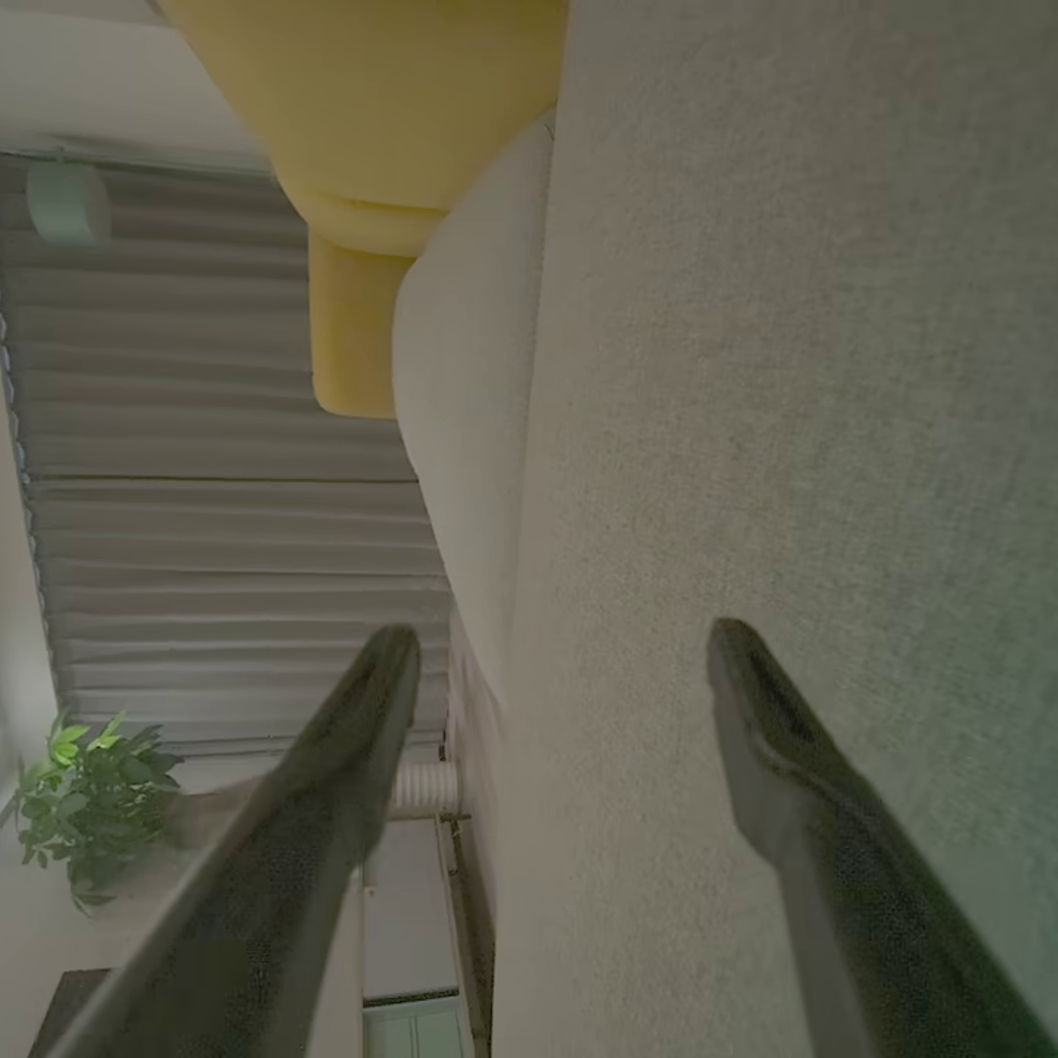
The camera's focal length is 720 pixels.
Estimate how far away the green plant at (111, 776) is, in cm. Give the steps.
Real size ≈ 73.5 cm
Endpoints: (38, 862), (155, 726)
Size in pixels = √((155 − 38)² + (862 − 726)²) = 179 px
Depth = focal length × real size ÷ size in pixels = 720 × 73.5 ÷ 179 = 295.6 cm
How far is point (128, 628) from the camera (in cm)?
372.3
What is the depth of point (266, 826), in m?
0.071
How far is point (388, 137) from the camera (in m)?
0.830
